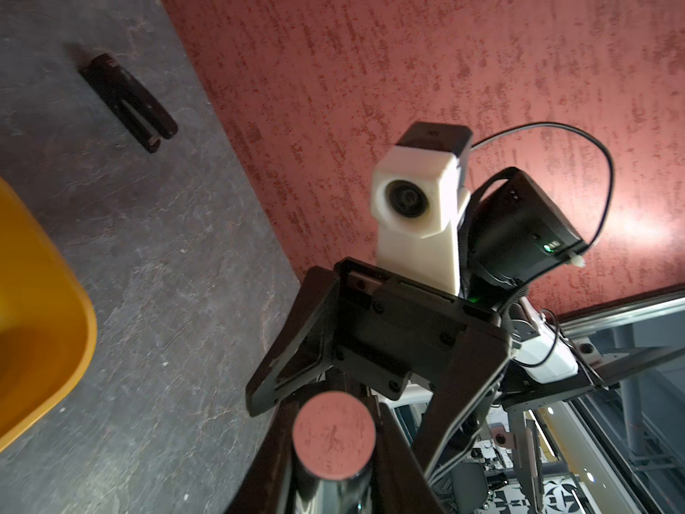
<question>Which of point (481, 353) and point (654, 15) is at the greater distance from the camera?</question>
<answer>point (654, 15)</answer>
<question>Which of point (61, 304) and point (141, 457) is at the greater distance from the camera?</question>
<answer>point (141, 457)</answer>
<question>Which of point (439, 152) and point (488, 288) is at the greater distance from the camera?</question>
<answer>point (488, 288)</answer>
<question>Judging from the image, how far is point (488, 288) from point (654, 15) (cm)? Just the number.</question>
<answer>64.6</answer>
